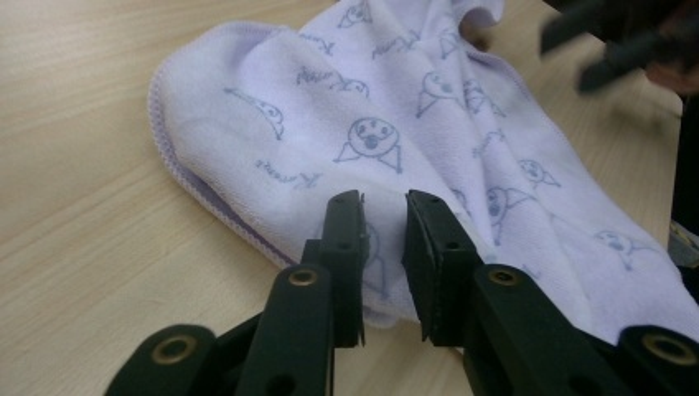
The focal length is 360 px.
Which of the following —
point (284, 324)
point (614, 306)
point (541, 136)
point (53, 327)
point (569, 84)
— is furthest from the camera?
point (569, 84)

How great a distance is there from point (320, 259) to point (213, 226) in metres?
0.081

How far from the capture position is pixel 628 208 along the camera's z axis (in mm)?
239

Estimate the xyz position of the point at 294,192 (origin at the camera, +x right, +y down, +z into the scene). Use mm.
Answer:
(-19, -2, 122)

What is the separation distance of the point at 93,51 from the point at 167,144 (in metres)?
0.078

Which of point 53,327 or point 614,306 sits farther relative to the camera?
point 614,306

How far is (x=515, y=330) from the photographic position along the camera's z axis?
0.056 meters

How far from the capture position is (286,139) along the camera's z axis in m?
0.159

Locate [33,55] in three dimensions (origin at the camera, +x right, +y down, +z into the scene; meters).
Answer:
(-0.140, -0.063, 0.158)

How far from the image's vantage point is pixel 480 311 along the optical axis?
6.6 cm

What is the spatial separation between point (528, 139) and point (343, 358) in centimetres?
19.2

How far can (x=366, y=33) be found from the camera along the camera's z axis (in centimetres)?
22.5

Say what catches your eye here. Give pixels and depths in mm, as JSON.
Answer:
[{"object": "towel", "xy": [411, 106], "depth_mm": 198}]

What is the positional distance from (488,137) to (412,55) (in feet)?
0.212

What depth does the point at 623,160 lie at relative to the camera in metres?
0.273

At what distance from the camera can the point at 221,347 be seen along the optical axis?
0.203ft

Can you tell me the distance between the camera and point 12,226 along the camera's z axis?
11.9 centimetres

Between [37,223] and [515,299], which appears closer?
[515,299]
